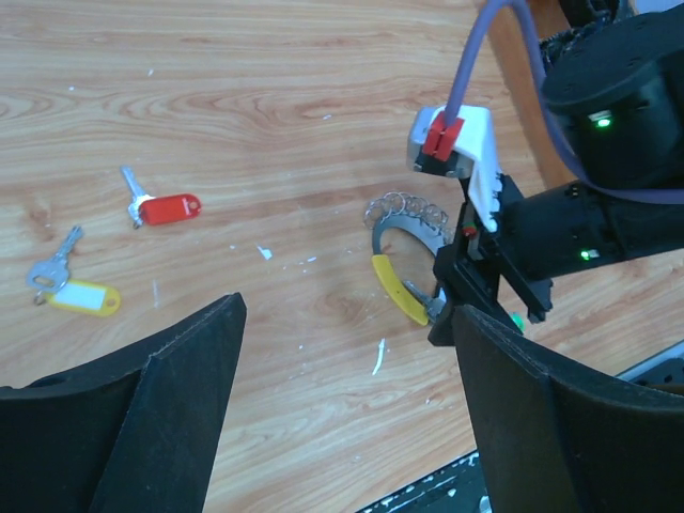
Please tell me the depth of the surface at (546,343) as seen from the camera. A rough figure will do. ~453 mm.
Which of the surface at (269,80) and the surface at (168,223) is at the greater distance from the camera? The surface at (269,80).
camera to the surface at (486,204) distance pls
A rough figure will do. ~253 mm.
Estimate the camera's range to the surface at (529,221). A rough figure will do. ~259 mm.
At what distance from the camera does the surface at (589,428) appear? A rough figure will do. ~65 mm.
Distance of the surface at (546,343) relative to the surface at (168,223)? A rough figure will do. ~399 mm.
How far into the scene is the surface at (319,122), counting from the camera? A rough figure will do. ~419 mm.
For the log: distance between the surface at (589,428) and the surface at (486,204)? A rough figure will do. ~203 mm.
